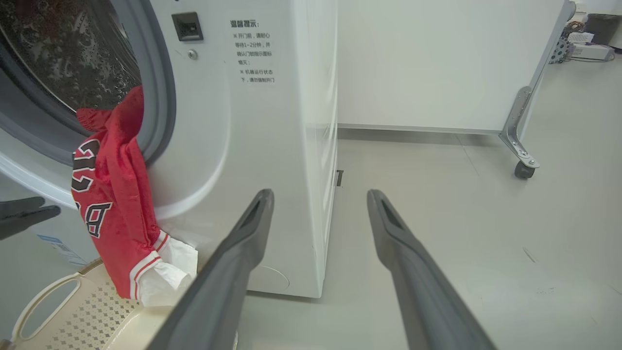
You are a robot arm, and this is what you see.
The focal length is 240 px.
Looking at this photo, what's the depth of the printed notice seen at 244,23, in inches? about 6.8 in
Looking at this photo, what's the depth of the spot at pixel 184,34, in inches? about 7.7 in
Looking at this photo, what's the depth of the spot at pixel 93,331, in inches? about 15.3 in
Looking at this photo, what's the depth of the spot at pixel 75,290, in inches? about 14.3 in
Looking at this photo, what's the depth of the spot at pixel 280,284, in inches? about 16.8 in
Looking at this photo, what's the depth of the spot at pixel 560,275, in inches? about 18.1 in
